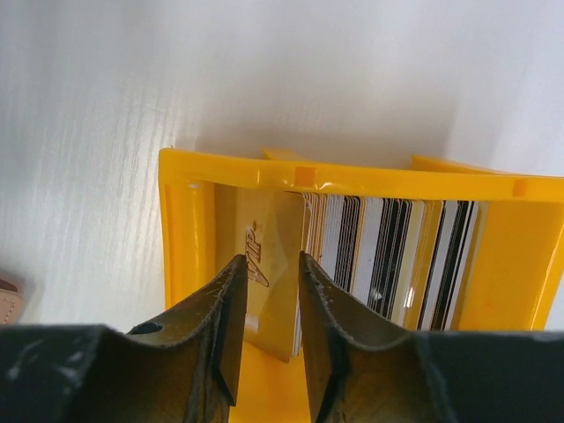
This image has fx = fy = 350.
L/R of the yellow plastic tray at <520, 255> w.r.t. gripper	right
